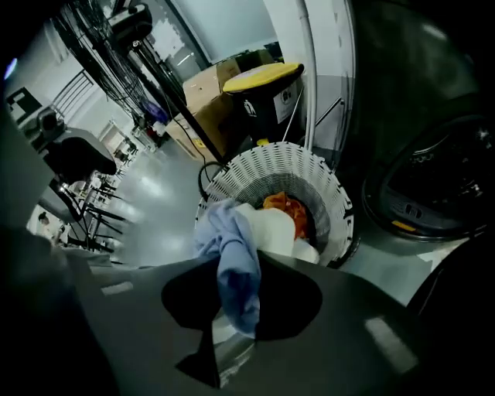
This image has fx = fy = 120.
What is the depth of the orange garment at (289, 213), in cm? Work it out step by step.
Real span ≈ 20.9 cm
Edge pixels: (271, 195), (306, 229)
Span in pixels = √((306 − 271)² + (229 − 195)²) = 49 px
Depth = focal length × real span ÷ span in pixels = 120 × 20.9 ÷ 49 = 51.2 cm
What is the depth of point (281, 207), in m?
0.49
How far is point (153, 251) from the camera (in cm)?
76.9
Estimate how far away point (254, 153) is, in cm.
38.6
